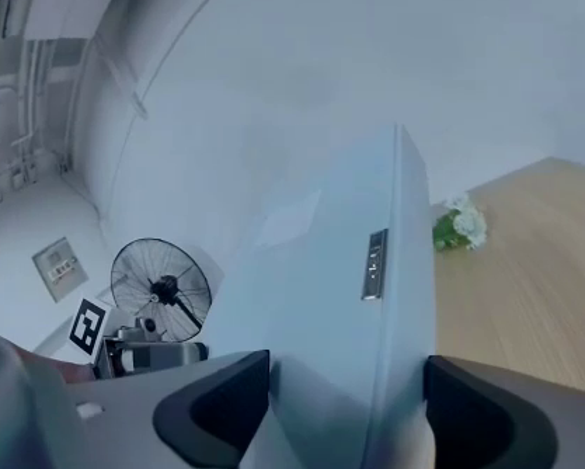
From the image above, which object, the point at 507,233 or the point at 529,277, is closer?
the point at 529,277

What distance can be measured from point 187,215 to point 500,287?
1.549m

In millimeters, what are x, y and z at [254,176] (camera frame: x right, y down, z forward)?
(-183, -274, 1025)

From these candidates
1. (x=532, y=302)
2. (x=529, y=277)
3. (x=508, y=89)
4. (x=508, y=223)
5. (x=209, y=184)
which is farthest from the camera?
(x=209, y=184)

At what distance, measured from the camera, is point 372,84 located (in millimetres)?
634

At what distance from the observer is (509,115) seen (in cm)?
42.7

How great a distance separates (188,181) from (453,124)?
135.0 cm

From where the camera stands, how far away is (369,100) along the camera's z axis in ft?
2.164

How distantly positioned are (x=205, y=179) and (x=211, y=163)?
0.341ft

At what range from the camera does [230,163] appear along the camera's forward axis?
1.065 metres

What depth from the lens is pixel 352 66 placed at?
64.1 centimetres

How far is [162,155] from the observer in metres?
1.305

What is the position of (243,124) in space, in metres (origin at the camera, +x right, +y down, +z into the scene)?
(-0.237, -0.496, 0.947)

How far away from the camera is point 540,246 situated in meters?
0.209

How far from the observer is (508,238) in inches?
11.22

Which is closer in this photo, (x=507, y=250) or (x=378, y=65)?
(x=507, y=250)

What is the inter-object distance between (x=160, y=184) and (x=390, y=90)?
148.4cm
